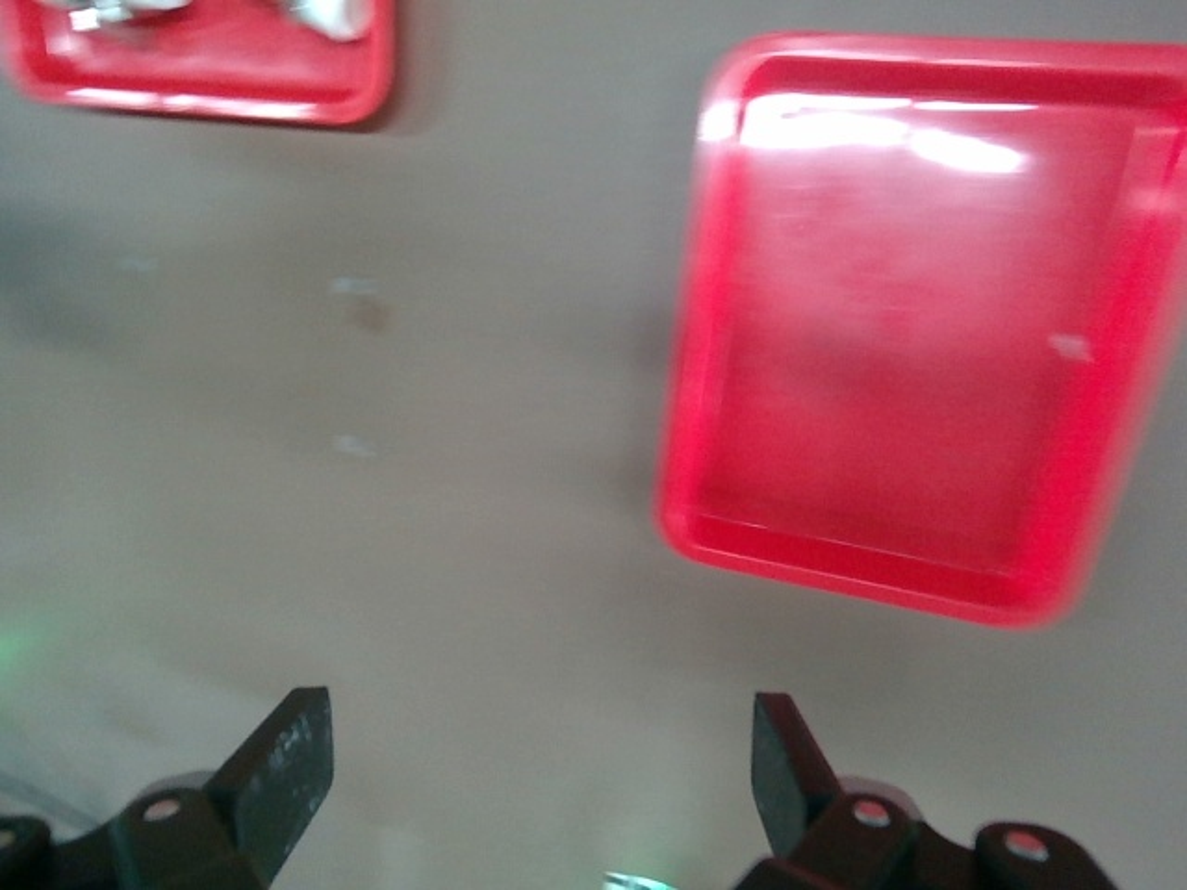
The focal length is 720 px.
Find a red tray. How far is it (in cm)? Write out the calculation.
Position in the image: (933, 301)
Edges: (898, 602), (958, 40)
Size in the image = √((958 - 898)² + (602 - 40)²) = 565 px
True size ≈ 33.3 cm
Distance = focal length · true size / size in the image = 720 · 33.3 / 565 = 42.4 cm
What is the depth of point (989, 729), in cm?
50.9
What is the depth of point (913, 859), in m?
0.097
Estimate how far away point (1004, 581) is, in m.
0.470
